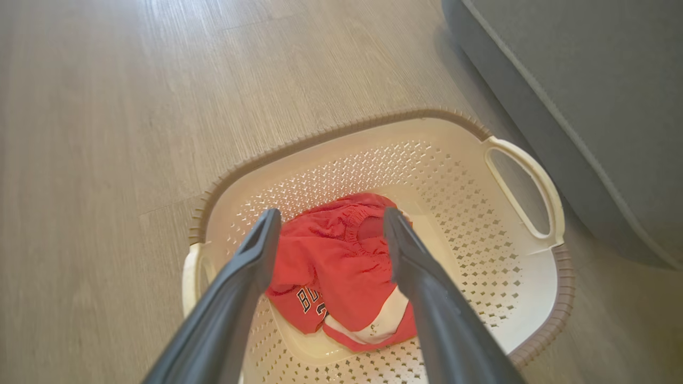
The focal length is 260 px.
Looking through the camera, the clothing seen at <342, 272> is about 29.8 cm away.
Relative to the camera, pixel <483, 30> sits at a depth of 38.6 cm.
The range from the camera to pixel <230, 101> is 44.5 cm.
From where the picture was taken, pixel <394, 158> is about 31.7 cm away.
